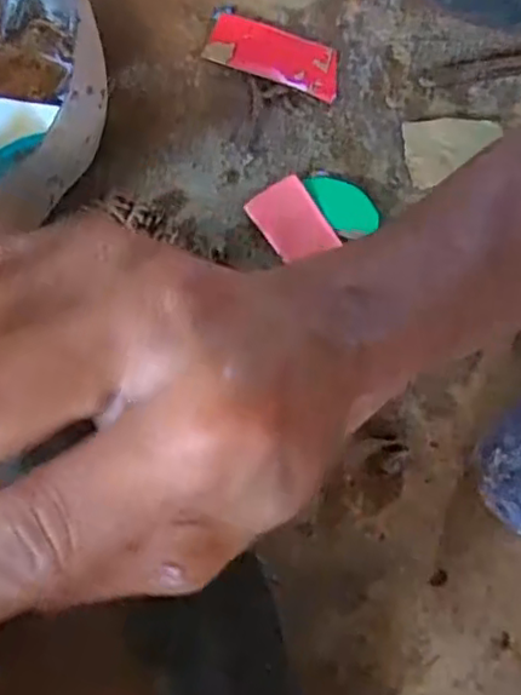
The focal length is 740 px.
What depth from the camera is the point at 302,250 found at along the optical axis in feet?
1.796

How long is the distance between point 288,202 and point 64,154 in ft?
0.587

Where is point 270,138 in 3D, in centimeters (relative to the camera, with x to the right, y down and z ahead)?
(0.9, -16.4, 56.1)

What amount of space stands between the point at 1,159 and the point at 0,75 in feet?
0.258

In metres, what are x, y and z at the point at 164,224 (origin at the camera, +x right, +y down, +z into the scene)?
(-0.072, -0.092, 0.539)

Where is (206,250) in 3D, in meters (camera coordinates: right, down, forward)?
(-0.040, -0.073, 0.543)

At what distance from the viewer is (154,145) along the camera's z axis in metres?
0.550

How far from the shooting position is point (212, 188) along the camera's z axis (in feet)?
1.812

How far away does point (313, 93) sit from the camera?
56.2cm

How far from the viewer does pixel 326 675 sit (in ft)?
1.685

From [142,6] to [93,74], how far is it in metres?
0.154

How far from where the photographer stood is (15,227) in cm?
45.3

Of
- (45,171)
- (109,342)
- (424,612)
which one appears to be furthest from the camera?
(424,612)

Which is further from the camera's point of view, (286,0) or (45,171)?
(286,0)

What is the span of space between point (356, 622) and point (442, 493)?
99 millimetres

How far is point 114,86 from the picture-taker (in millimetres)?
543

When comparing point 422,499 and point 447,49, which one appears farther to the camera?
point 447,49

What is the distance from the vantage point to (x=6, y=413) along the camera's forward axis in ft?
0.503

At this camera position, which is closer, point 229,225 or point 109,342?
point 109,342

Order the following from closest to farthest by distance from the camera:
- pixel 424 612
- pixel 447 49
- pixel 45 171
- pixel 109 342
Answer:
pixel 109 342 → pixel 45 171 → pixel 424 612 → pixel 447 49

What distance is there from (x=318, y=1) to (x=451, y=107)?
0.138 m

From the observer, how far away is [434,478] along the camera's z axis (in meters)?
0.530

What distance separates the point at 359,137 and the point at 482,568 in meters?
0.313
